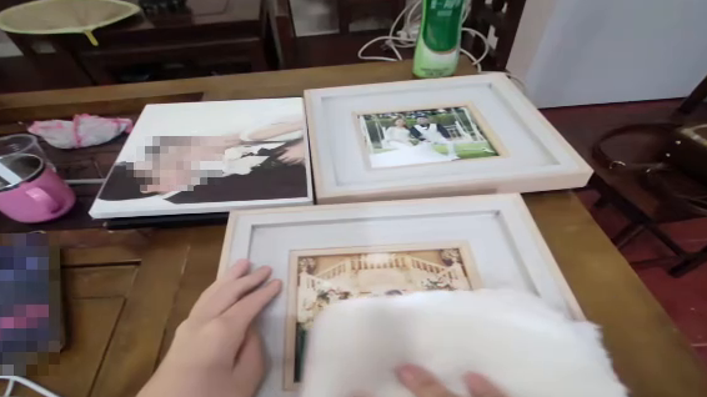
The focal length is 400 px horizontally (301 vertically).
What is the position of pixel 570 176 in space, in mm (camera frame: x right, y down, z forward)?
(203, -24, 401)

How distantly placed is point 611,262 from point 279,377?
29.4 centimetres

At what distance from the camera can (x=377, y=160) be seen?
450mm

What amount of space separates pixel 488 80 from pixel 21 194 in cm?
57.7

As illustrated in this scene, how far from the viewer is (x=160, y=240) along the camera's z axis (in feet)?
1.267

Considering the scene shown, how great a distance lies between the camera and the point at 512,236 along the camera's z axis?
0.324m

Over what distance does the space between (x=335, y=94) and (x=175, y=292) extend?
1.254 ft

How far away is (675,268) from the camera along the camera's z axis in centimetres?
118.0

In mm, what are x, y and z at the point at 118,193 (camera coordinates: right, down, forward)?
(-223, -5, 376)

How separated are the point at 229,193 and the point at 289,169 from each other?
0.228 feet

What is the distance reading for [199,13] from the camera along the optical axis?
1.132 m

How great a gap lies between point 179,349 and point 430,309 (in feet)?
0.507

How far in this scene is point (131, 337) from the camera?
284mm

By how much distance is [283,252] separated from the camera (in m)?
0.329

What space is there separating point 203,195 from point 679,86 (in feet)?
6.359

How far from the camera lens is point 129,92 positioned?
71.4cm

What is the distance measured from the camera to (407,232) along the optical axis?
0.339 m

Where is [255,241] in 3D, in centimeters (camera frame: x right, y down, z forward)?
(-8.5, 4.9, 33.7)
